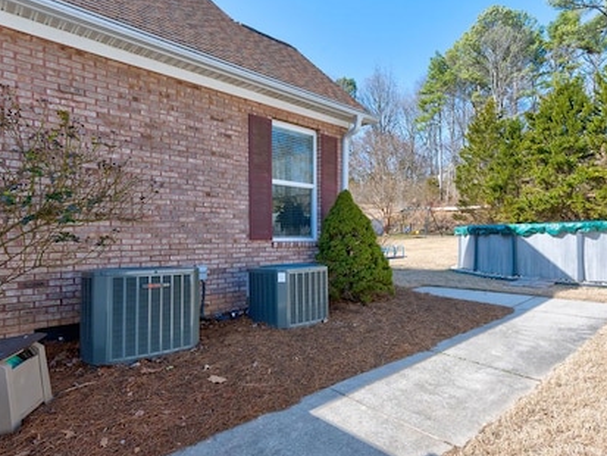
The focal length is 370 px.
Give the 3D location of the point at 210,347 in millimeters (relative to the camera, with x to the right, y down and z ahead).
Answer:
(-904, 1237, 3977)

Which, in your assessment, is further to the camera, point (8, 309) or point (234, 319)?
point (234, 319)

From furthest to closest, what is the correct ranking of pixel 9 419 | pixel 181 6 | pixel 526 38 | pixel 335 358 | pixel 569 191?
pixel 526 38 > pixel 569 191 > pixel 181 6 > pixel 335 358 > pixel 9 419

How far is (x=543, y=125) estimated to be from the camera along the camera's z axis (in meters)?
15.0

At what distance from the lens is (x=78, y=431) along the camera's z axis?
2.48 m

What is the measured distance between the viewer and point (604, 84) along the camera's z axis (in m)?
13.1

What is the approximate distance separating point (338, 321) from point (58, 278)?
3.06 metres

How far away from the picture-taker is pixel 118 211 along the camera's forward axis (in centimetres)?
436

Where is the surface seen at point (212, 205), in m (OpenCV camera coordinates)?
(-1.12, -0.29, 5.10)

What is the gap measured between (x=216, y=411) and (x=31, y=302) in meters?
2.42

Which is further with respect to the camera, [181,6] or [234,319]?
[181,6]

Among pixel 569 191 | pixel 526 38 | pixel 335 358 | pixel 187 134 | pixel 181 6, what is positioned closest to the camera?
pixel 335 358

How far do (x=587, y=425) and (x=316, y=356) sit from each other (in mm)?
2274

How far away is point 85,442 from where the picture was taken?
236cm

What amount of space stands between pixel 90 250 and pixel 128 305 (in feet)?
3.45

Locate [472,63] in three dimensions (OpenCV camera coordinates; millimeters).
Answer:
(12277, -11764, 25420)

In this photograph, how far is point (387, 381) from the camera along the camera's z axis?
3.02 metres

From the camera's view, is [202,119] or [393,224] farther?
[393,224]

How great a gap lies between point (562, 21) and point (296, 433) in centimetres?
2741

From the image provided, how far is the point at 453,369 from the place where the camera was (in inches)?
125

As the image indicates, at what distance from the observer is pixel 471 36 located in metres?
25.0

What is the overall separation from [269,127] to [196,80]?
1112mm

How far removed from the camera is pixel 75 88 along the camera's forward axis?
4282 millimetres
